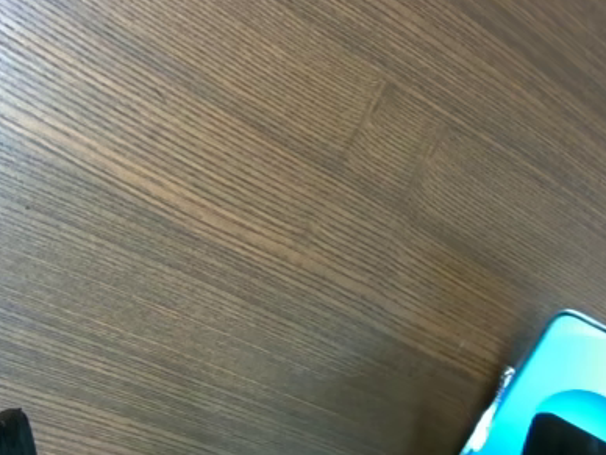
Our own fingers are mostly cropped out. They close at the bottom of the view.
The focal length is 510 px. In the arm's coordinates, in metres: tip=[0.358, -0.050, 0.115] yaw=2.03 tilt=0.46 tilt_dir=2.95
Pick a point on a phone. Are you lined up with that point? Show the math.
Phone: pixel (589, 377)
Spot straight below the gripper: (198, 309)
Offset right in the picture ≈ 0.159 m
Offset up in the picture ≈ -0.028 m
Picture right, in the arm's axes = (cos(yaw), sin(yaw)) = (cos(2.03), sin(2.03)) = (-0.443, 0.896)
Picture up, in the arm's axes = (-sin(yaw), cos(yaw)) = (-0.896, -0.443)
Move = offset right × picture right + offset up × picture up = 0.159 × (-0.443, 0.896) + (-0.028) × (-0.896, -0.443) = (-0.045, 0.155) m
Target = tip + move = (0.358, -0.050) + (-0.045, 0.155) = (0.313, 0.105) m
Distance to move = √((-0.045)² + 0.155²) = 0.161 m
Lined up (within 0.02 m)? 0.161 ≥ 0.02, so no
